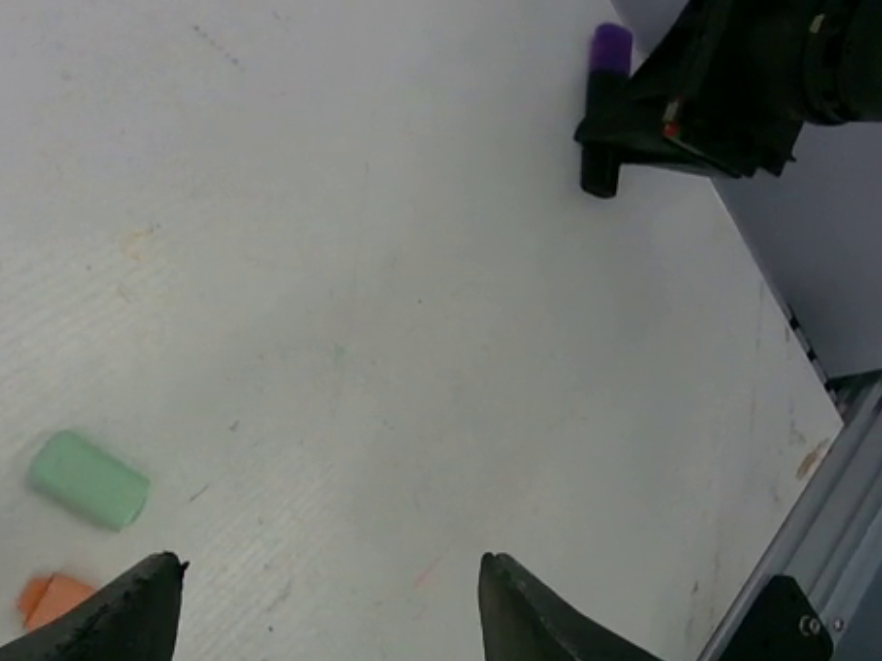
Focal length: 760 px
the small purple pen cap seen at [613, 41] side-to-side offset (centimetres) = right: 15.1
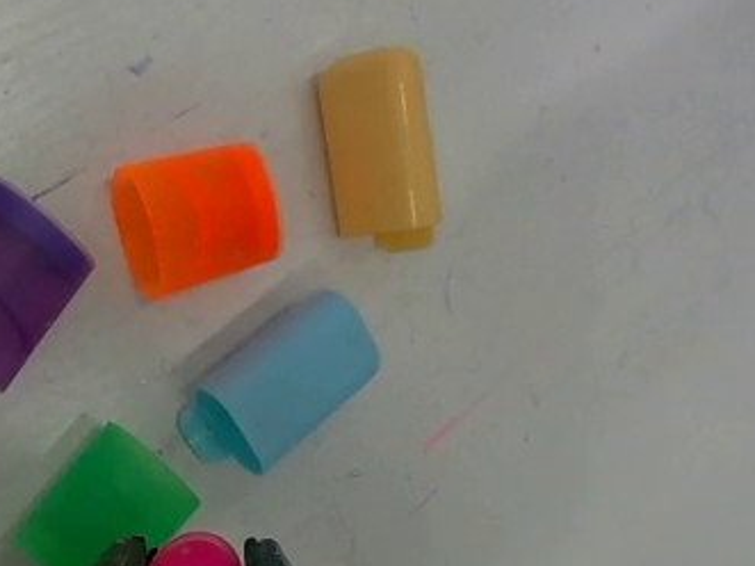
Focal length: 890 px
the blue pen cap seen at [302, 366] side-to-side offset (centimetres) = right: 1.8
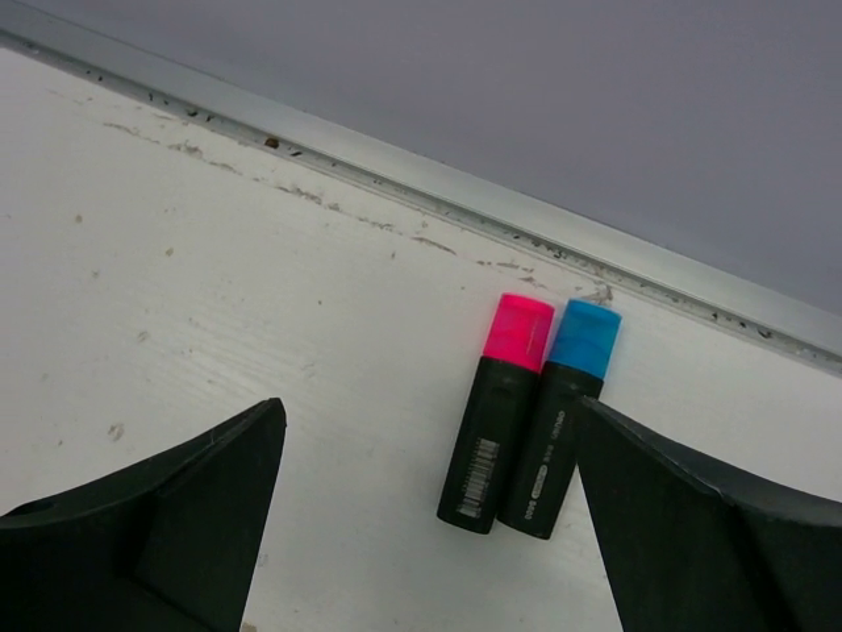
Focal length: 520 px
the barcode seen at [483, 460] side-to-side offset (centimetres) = right: 2.4
